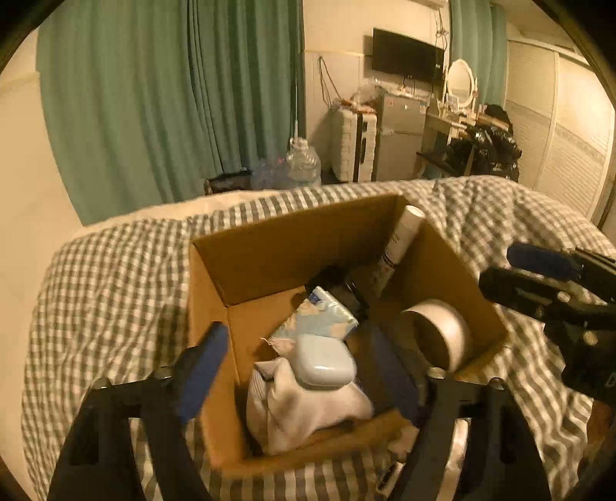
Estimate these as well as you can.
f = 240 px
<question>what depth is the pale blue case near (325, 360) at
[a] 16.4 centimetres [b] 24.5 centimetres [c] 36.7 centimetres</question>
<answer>a</answer>
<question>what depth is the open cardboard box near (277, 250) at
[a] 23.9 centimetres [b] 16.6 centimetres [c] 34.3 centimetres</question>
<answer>a</answer>
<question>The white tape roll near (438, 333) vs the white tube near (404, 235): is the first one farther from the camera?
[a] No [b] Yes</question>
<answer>a</answer>
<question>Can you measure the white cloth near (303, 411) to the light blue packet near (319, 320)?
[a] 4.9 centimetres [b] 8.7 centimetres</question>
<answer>b</answer>
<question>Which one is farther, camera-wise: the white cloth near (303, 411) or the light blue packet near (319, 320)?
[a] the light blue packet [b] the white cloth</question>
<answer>a</answer>
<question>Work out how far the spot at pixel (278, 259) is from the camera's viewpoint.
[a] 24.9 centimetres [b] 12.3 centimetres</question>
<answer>a</answer>
